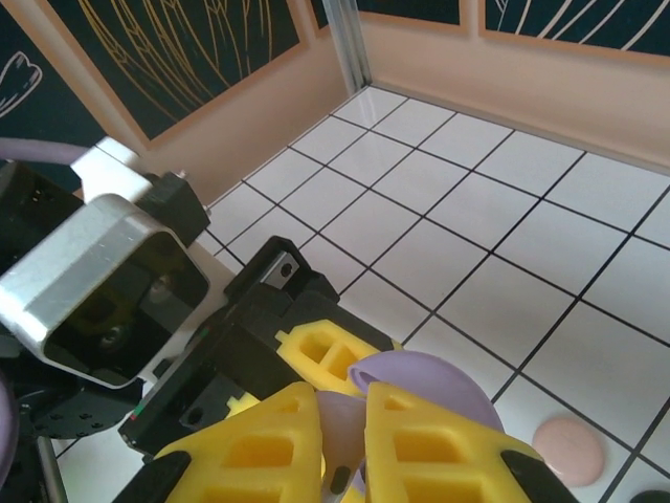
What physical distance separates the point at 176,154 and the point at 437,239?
1.433ft

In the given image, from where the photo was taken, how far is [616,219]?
0.45 metres

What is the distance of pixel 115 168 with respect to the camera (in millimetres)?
126

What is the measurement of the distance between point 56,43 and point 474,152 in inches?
21.98

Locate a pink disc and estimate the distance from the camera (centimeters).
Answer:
(567, 452), 31.2 centimeters

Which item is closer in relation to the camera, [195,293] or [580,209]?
[195,293]

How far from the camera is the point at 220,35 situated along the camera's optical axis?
24.67 inches

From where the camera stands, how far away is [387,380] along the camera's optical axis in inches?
4.23

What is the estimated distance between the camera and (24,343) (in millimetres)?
92

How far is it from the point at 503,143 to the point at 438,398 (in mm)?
546

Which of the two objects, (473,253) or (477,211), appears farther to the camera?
(477,211)

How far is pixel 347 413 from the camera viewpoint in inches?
3.57

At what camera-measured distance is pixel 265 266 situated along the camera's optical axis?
0.556ft

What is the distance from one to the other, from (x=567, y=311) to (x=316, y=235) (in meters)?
0.31

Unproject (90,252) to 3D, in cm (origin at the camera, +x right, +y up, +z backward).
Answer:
(-5.8, 0.1, -9.8)

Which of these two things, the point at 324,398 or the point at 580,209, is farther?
the point at 580,209

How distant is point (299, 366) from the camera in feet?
0.44

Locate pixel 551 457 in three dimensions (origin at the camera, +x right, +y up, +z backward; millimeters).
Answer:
(166, -154, -314)
